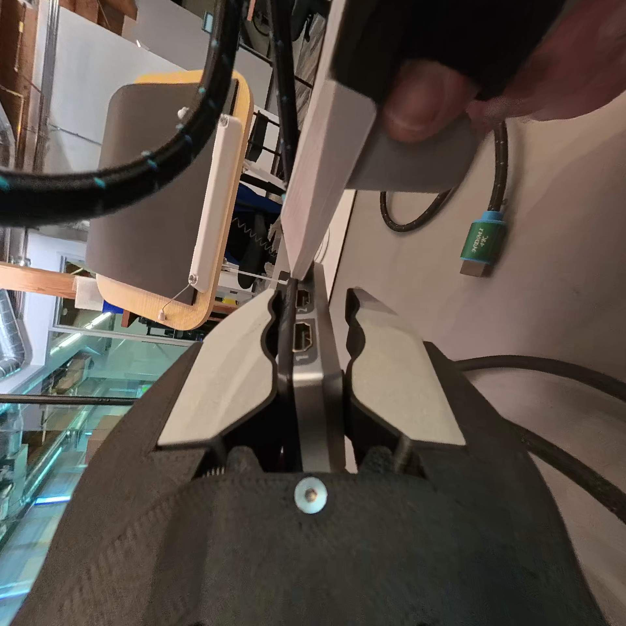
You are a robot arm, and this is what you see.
[request] What's the depth of the point at 437,24 in this frame?
a) 2.4 inches b) 4.2 inches
[reply] a)
[request] Would you say the point at 13,420 lies more than 90 inches from where the camera is?
a) No b) Yes
[reply] b)
[request] Which is closer to the camera if you compare the point at 126,297 and the point at 92,161?
a) the point at 92,161 b) the point at 126,297
[reply] b)
[request] From where this photo was taken, how far away is the point at 293,496?
a) 1.9 inches b) 3.1 inches
[reply] a)
[request] From the camera's point of view, which is nearer: the point at 279,29 or the point at 13,278?
a) the point at 279,29 b) the point at 13,278
[reply] a)
[request] Compute the norm of the vector from the point at 126,297 to the point at 293,496.
a) 5.3 inches b) 17.8 inches c) 9.7 inches d) 2.9 inches
[reply] b)
